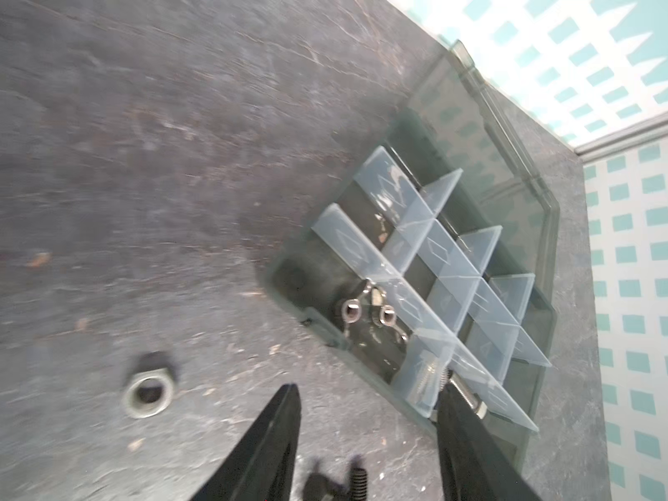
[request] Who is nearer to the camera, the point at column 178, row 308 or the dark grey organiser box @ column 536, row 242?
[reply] It's the point at column 178, row 308.
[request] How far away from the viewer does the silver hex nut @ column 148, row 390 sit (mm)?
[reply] 181mm from the camera.
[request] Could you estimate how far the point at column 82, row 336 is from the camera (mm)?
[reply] Around 179mm.
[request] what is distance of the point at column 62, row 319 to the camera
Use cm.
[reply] Maybe 17.6cm.
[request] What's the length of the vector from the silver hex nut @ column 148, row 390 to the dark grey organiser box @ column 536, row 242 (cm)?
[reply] About 48.1cm, straight-line.
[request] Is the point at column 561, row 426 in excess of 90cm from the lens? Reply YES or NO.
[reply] NO.
